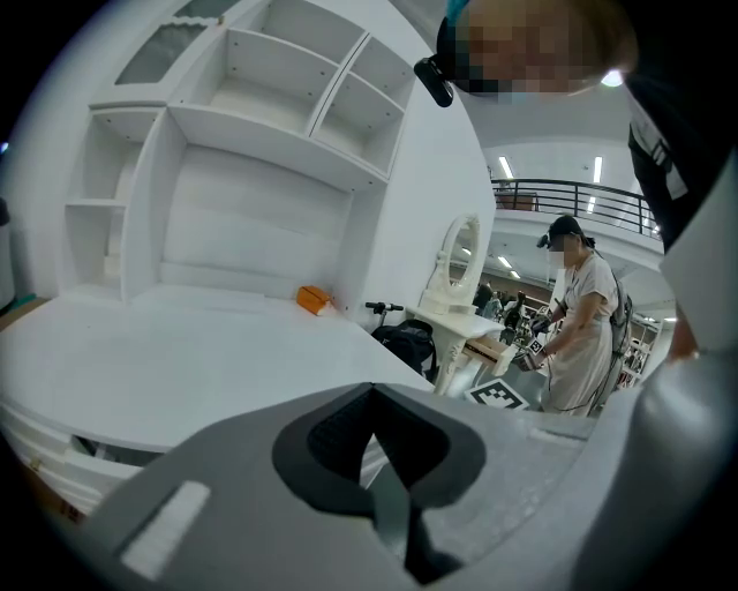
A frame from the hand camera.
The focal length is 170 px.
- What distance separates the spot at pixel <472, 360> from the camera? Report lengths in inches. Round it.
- Roughly 40 inches
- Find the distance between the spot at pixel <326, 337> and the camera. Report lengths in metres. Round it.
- Roughly 0.46 metres
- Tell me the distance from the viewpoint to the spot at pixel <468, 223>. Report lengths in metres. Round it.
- Roughly 1.28 metres
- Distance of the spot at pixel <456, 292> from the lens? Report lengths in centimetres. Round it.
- Roughly 140 centimetres
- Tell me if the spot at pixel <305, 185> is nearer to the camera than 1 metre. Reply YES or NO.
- YES
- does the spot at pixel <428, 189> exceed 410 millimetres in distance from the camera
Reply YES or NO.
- YES
